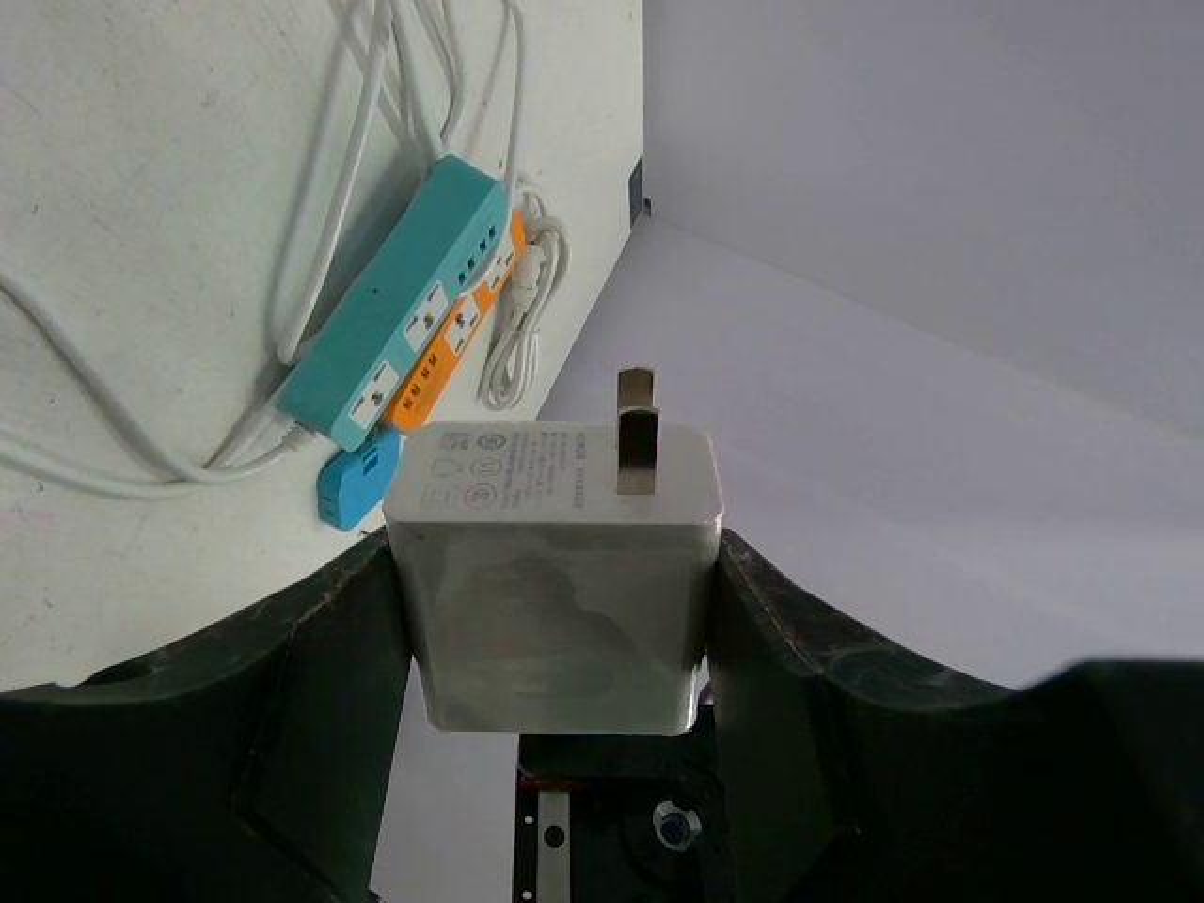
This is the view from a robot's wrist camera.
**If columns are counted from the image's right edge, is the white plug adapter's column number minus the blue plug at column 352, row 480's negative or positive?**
negative

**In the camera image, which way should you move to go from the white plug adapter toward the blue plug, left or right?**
left

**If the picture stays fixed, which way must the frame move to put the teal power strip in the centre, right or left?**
left

